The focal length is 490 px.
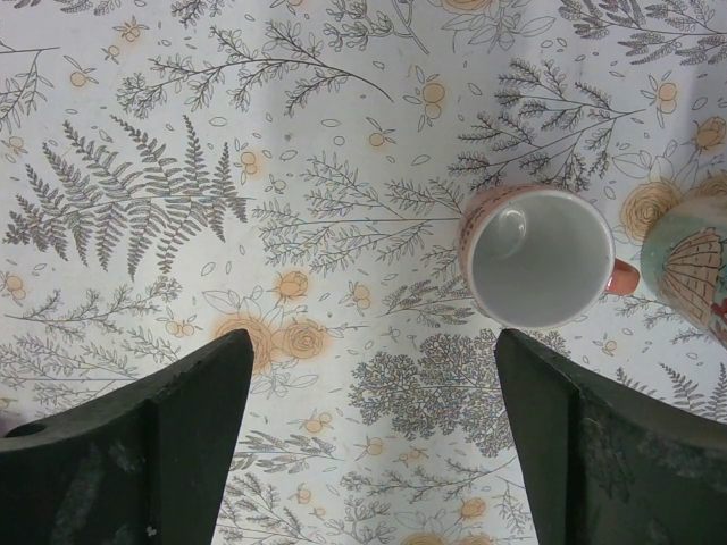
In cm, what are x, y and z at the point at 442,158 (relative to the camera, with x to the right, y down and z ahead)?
(4.8, -6.9, 29.7)

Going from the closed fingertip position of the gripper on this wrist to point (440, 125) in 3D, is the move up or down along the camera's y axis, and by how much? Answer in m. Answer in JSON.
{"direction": "up", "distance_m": 0.107}

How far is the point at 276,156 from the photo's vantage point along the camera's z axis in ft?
0.981

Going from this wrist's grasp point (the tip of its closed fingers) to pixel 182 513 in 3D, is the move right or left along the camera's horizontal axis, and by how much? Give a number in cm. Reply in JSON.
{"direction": "left", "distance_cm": 3.9}

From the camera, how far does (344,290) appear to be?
0.322 metres

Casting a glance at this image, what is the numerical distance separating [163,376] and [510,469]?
0.322 metres

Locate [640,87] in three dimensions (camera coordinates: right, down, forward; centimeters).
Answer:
(16.3, -10.9, 28.4)

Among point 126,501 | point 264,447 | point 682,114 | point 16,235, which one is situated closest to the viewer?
point 126,501

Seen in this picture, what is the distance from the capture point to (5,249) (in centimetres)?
31.8

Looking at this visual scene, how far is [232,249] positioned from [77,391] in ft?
0.512

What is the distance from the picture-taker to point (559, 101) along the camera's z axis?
0.941ft

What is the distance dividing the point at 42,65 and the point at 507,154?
0.277 meters

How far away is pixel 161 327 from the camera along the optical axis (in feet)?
1.089

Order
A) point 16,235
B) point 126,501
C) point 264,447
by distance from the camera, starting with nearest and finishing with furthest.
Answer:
point 126,501
point 16,235
point 264,447

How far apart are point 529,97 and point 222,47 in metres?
0.180

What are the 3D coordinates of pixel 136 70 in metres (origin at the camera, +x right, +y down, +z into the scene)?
(-0.131, -0.116, 0.286)

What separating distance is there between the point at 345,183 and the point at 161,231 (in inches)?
4.74

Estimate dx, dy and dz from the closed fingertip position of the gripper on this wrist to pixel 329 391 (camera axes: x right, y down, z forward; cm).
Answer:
(-2.6, 6.3, 19.5)

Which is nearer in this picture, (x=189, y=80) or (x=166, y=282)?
(x=189, y=80)

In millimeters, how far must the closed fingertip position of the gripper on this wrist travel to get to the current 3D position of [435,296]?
179

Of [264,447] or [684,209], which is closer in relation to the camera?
[684,209]

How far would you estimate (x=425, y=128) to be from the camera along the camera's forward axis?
0.293m

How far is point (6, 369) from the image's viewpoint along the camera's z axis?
342 millimetres

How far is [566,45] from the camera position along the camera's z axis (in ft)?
0.913

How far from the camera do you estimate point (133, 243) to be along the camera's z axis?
1.036 feet

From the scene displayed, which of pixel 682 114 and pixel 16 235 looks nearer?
pixel 682 114

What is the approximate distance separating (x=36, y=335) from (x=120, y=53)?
0.636 feet
